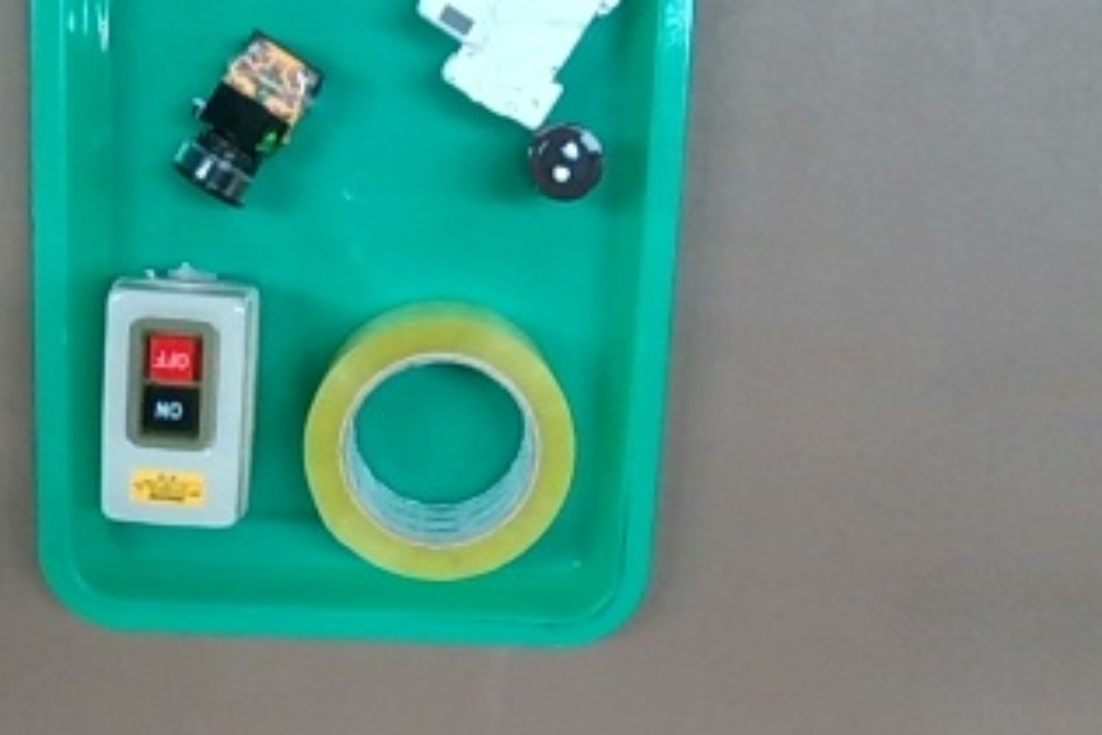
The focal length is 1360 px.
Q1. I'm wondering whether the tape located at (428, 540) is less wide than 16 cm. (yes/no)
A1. yes

